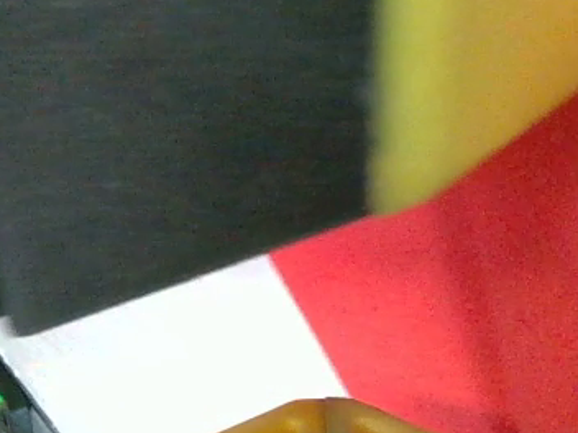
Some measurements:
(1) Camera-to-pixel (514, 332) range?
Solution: 93 millimeters.
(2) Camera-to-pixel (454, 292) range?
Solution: 100 millimeters.
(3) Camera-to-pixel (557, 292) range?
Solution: 86 millimeters.
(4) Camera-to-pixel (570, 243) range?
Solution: 83 millimeters.
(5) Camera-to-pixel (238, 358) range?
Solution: 159 millimeters.
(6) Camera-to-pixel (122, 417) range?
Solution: 234 millimeters.
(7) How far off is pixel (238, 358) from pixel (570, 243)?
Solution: 96 millimeters.
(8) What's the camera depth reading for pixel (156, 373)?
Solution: 200 millimeters.
